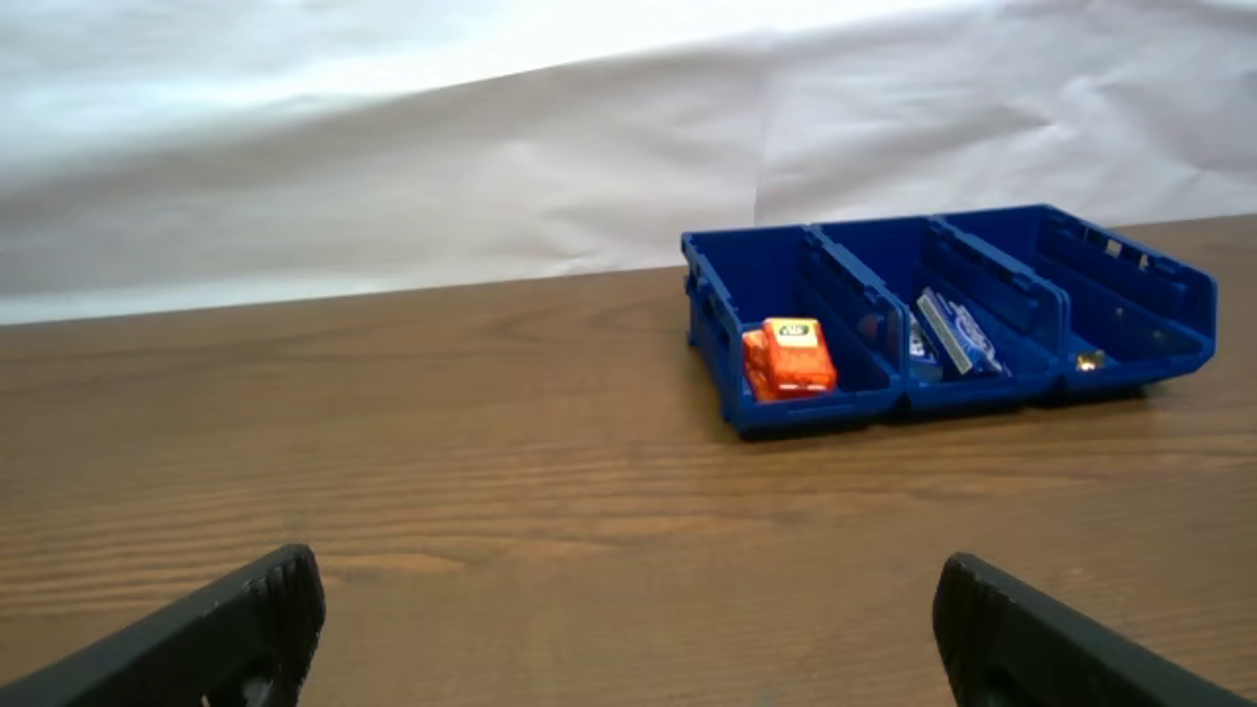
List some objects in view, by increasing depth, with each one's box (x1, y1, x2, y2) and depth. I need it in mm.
orange snack packet: [762, 318, 839, 397]; 387 mm
blue plastic bin: [815, 216, 1065, 408]; 398 mm
blue and white packet: [917, 287, 1008, 377]; 399 mm
blue plastic bin: [941, 204, 1218, 391]; 407 mm
orange snack packet: [742, 330, 778, 403]; 416 mm
blue plastic bin: [682, 226, 902, 432]; 497 mm

